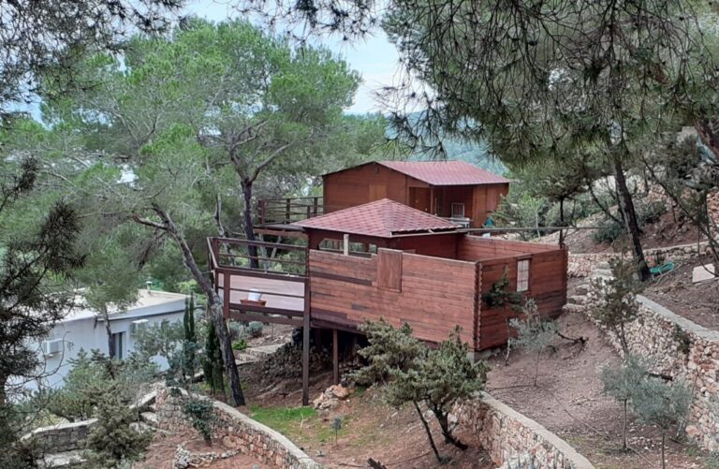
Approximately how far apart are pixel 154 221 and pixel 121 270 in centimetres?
142

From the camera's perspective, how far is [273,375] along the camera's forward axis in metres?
13.7

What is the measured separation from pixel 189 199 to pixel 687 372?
9130 mm

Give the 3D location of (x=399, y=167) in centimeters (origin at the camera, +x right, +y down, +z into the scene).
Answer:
(105, -177, 1839)

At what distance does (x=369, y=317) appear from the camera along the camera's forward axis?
11000mm

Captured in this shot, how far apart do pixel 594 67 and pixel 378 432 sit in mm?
6267

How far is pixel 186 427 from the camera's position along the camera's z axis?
1183cm

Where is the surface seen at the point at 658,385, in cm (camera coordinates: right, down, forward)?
(269, 136, 630)

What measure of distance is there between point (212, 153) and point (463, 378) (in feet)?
36.5

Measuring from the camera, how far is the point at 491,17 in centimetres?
451

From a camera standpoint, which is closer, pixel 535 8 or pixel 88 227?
pixel 535 8

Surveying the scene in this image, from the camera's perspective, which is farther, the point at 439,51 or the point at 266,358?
the point at 266,358

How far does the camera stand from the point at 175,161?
38.4ft

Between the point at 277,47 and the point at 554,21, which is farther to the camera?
the point at 277,47

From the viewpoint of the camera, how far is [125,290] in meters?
14.7

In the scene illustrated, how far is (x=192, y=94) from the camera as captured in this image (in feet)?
45.9

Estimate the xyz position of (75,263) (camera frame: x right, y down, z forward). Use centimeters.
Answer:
(-187, 19, 460)

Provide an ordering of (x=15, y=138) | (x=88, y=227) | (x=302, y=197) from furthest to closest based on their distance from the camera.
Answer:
(x=302, y=197), (x=88, y=227), (x=15, y=138)

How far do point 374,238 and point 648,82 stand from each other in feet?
24.4

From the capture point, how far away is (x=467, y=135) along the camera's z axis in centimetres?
507

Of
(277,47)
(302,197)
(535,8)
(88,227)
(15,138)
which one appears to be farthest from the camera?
(302,197)

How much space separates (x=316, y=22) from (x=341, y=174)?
14351 millimetres

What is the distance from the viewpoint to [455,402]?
775 centimetres
